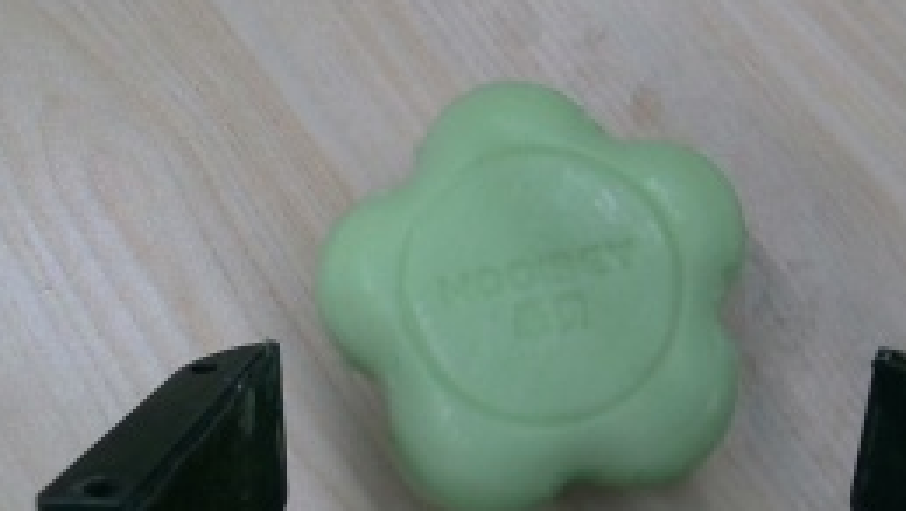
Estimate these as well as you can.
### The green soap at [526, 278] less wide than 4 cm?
No

